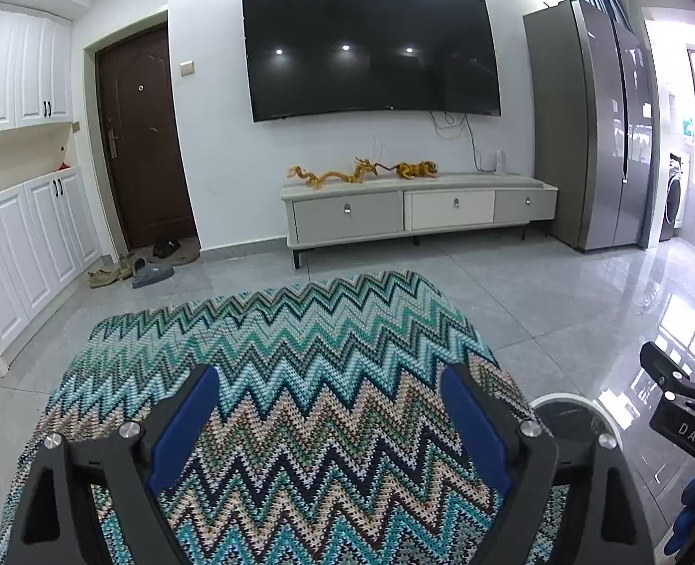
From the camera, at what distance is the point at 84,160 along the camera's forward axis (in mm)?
1666

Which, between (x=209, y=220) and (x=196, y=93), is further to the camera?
(x=209, y=220)

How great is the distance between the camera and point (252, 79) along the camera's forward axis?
1351 millimetres

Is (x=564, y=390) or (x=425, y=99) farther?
(x=425, y=99)

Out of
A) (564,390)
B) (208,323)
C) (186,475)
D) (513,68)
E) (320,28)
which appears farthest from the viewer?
(513,68)

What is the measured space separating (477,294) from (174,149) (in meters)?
2.379

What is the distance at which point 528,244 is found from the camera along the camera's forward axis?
1808mm

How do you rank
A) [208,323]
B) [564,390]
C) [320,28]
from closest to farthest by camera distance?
1. [208,323]
2. [564,390]
3. [320,28]

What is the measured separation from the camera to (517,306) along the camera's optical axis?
1.211 m

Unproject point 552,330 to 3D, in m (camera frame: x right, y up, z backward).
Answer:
(0.838, -0.196, -1.035)

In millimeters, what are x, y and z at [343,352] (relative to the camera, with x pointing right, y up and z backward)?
(-4, -82, -351)

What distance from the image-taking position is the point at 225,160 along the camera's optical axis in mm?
1607

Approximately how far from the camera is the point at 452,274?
4.964 feet

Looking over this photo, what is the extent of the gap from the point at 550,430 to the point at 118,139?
3147mm

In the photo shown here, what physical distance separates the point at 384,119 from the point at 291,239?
2.977 ft

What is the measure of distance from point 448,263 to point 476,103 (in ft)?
3.540

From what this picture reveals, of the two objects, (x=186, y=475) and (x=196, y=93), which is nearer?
(x=186, y=475)

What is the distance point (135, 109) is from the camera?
1780mm

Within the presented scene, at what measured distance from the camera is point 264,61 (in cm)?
131.5

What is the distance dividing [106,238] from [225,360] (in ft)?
8.429

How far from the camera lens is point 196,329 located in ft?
1.328

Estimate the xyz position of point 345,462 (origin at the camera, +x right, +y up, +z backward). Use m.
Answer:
(0.000, -0.152, -0.226)

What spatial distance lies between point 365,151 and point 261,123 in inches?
25.17
